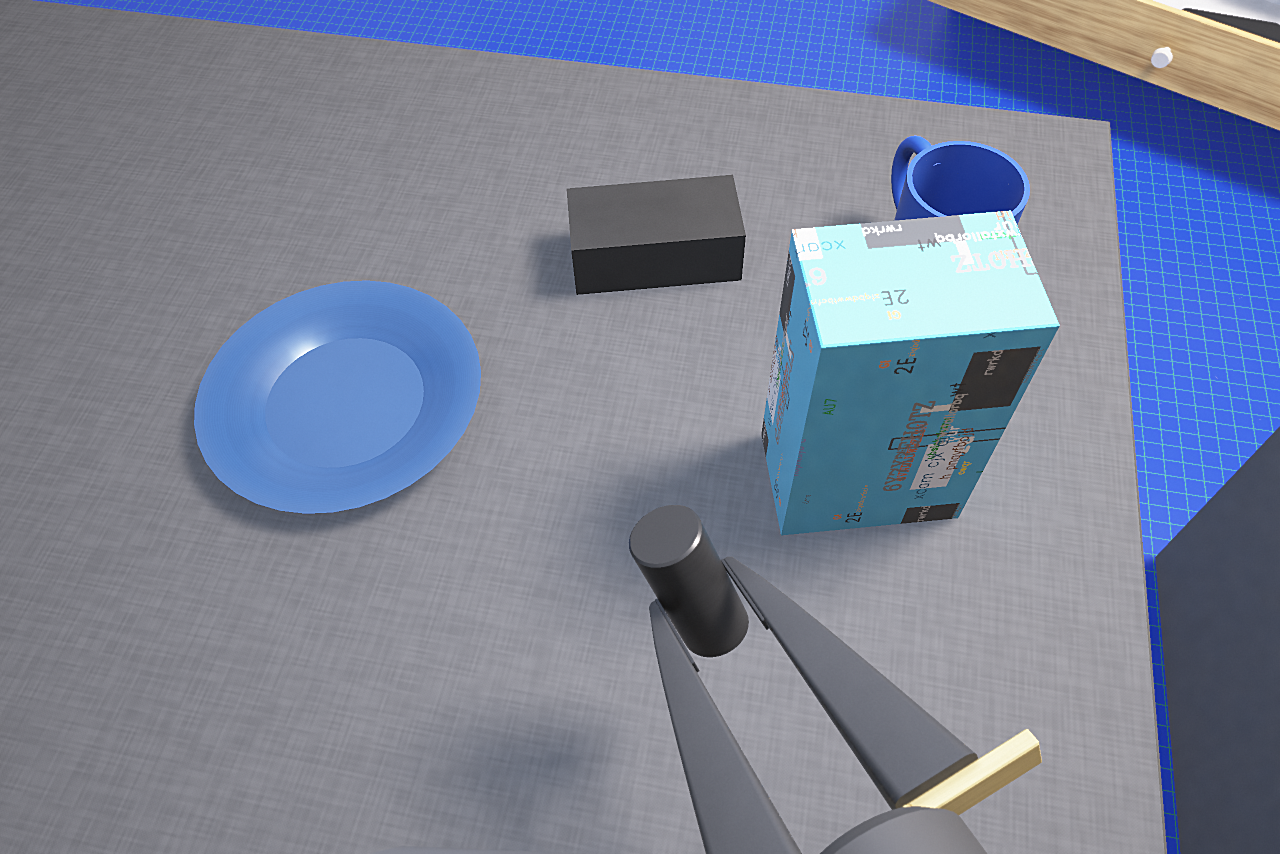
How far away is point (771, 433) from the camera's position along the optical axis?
53.6 cm

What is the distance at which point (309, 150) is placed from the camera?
0.715 meters

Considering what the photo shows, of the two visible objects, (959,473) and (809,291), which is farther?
(959,473)

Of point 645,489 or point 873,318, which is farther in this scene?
point 645,489

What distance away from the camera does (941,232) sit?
429 millimetres

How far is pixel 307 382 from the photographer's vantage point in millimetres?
595

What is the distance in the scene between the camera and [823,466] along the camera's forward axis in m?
0.477

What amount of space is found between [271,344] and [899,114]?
46.7 centimetres

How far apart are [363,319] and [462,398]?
0.095 meters

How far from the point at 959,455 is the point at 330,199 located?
1.503 ft

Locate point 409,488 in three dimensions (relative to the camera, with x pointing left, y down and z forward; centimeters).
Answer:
(13.0, 3.5, 55.8)

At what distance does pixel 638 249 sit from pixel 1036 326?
0.885 ft

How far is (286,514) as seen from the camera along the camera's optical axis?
1.807 ft

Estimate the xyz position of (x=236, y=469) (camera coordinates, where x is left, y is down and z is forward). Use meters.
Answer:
(0.225, 0.024, 0.551)

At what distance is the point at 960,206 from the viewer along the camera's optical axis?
24.10 inches

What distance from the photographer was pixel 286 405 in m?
0.587

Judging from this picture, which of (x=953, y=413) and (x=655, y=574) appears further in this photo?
(x=953, y=413)
